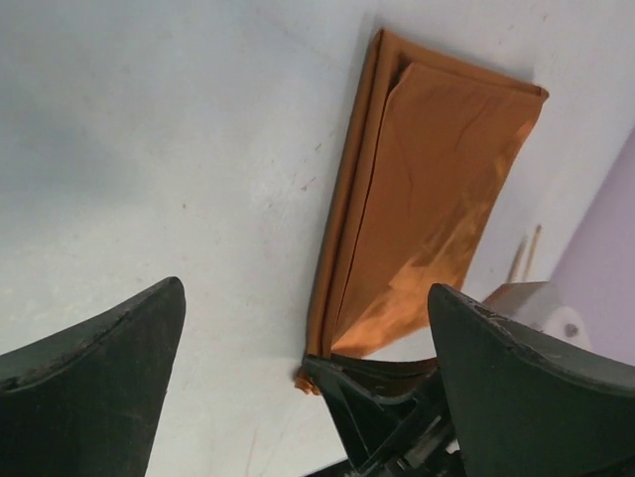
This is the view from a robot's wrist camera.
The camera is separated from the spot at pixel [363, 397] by 0.254 meters.
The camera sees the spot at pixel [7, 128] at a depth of 0.127 meters.
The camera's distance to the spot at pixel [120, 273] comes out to 0.176 meters.
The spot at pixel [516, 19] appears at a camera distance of 0.320 meters.
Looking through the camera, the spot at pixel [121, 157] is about 0.156 meters away.
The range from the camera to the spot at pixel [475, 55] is 0.302 meters.
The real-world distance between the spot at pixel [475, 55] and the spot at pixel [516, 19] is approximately 0.054 meters.
